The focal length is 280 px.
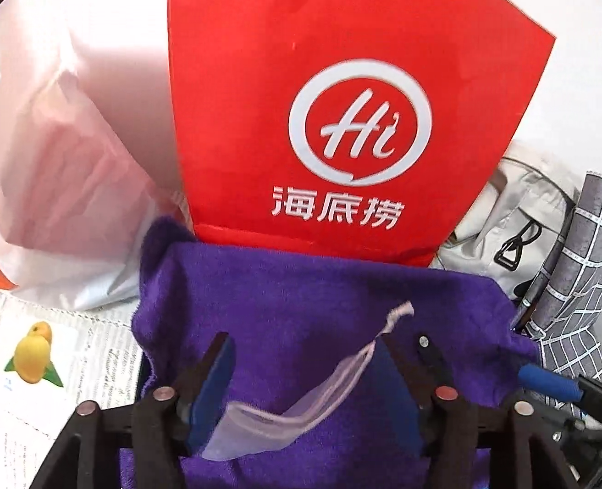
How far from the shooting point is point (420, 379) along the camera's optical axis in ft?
0.251

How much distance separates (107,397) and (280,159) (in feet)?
0.740

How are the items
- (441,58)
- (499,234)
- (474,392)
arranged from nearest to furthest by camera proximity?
(441,58) < (474,392) < (499,234)

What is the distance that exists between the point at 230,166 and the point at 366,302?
0.165 metres

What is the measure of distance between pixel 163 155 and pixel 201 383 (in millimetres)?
262

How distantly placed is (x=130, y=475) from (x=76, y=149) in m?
0.206

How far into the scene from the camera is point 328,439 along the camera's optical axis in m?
0.174

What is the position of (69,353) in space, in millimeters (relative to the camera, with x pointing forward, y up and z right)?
(173, -91, -207)

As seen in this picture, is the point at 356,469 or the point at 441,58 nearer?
the point at 441,58

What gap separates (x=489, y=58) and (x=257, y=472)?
306 mm

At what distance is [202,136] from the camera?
0.517 ft

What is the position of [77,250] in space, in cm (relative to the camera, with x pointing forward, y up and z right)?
(14.5, 0.0, -15.0)

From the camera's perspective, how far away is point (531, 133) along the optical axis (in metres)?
0.257

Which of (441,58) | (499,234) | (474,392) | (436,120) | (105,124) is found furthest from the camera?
(499,234)

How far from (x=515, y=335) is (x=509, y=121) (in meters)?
0.204

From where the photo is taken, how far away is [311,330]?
0.753ft

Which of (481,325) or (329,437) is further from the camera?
(481,325)

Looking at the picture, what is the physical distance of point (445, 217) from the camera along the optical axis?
0.208 m

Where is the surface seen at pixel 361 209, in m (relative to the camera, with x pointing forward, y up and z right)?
(0.202, 0.026, 0.044)

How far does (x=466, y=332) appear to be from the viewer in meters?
0.247

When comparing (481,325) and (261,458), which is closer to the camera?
(261,458)

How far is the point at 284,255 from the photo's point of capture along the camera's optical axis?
0.769ft

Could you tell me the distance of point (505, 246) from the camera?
0.790 ft
